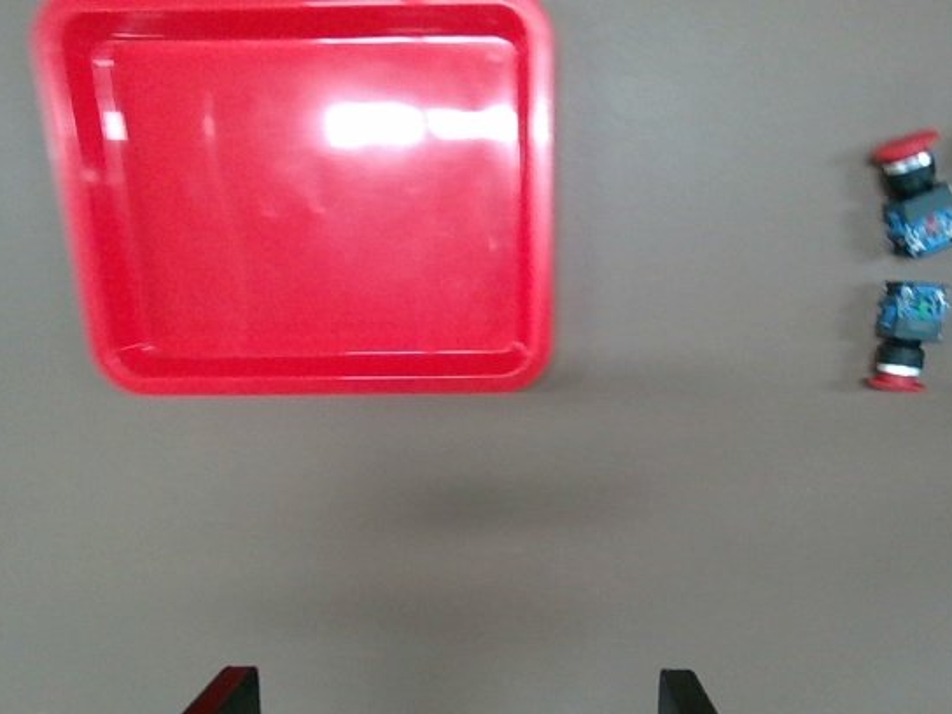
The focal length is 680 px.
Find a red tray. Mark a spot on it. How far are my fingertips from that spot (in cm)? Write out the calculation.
Where the fingertips would meet: pixel (461, 684), depth ≈ 16.4 cm
Red tray: pixel (534, 193), depth ≈ 45.7 cm
Ahead = object depth − fingertip depth = 45.7 − 16.4 = 29.3 cm
Right of the fingertips ≈ 3.1 cm
Down from the fingertips ≈ -22.0 cm
Total distance = √(ahead² + right² + down²) = √(29.3² + 3.1² + (-22.0)²) = 36.8 cm
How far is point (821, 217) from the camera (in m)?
0.484
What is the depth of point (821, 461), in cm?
53.4
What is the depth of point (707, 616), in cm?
57.2
